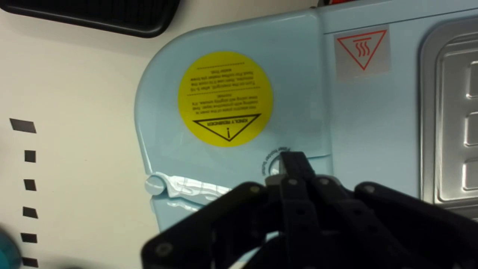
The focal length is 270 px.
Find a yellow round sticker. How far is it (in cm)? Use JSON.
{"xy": [226, 99], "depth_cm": 18.4}
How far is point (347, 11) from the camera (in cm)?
17.3
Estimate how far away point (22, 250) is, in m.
0.479
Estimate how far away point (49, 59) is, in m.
0.392
